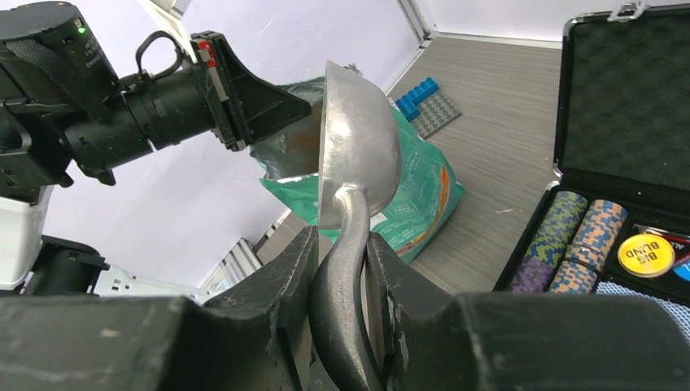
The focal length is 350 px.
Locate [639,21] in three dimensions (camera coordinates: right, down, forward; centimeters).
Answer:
(29.8, -17.8, 35.5)

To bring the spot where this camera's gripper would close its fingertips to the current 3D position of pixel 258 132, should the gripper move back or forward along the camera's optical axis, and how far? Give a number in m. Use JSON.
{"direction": "forward", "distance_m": 0.199}

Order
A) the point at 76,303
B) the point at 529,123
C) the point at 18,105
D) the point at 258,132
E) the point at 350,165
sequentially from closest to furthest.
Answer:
the point at 76,303, the point at 350,165, the point at 18,105, the point at 258,132, the point at 529,123

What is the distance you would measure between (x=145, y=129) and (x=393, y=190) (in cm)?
22.5

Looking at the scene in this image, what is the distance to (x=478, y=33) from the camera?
0.799m

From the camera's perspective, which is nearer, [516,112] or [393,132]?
[393,132]

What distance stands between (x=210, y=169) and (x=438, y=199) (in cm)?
55.8

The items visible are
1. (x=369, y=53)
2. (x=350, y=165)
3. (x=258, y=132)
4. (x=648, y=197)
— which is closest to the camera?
(x=350, y=165)

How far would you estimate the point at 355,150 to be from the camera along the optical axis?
15.9 cm

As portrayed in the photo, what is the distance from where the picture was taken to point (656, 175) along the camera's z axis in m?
0.416

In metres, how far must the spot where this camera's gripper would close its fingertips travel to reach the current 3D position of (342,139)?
0.043

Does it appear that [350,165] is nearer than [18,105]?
Yes

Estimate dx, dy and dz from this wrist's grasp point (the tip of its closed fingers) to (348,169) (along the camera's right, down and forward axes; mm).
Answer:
(4, -29, 9)

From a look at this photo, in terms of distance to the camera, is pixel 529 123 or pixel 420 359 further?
pixel 529 123

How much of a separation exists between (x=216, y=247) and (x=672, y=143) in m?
0.873

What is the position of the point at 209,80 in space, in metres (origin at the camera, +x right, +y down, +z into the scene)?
(-0.112, -0.095, 0.286)

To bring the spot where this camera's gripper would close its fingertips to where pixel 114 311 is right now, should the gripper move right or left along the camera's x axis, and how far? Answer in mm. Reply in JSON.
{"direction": "left", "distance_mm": 19}

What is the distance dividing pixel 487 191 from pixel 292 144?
36.8 cm

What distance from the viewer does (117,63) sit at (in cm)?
61.8

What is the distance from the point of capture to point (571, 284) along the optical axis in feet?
1.360

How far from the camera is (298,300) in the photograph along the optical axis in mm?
89

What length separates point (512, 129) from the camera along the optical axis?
62.3cm

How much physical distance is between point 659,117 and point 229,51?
1.501 ft

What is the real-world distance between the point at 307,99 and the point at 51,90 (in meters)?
0.209

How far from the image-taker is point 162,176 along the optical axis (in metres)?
0.740

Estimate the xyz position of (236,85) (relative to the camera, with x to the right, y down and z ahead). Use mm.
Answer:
(-100, -100, 316)

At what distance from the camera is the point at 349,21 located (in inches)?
32.84
